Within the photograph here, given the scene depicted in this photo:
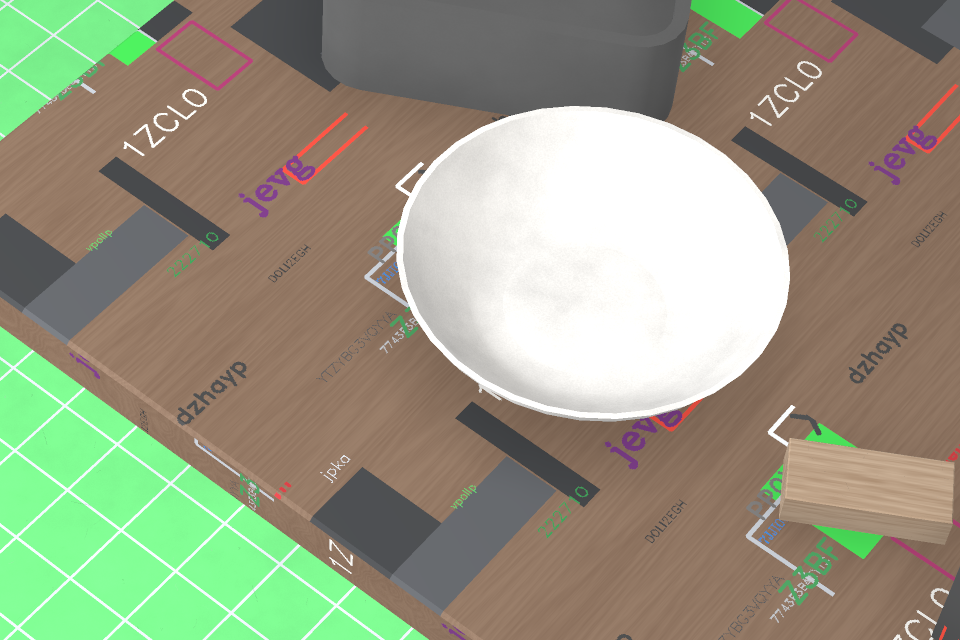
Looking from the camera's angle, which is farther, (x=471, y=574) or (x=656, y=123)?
(x=656, y=123)

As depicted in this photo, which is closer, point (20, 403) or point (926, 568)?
point (926, 568)

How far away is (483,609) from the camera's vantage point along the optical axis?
1146 mm

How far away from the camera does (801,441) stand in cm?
118.7

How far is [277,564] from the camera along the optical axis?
6.804ft

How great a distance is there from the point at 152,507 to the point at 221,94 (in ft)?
2.753

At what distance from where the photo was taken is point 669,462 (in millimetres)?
1198

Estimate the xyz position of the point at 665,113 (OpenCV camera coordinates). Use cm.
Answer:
(9.3, -10.4, 131.6)

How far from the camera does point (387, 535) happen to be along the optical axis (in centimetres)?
116.5

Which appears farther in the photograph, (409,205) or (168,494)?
(168,494)

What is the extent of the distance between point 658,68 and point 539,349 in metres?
0.158

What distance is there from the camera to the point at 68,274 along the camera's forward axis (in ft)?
4.066

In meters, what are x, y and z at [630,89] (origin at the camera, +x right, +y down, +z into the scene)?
(0.074, -0.113, 1.287)

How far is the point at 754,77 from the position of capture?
4.405 ft

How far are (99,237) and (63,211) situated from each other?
0.078 feet

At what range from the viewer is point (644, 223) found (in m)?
1.269

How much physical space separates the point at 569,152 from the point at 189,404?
0.225 m

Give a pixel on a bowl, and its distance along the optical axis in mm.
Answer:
(593,263), 1259 mm
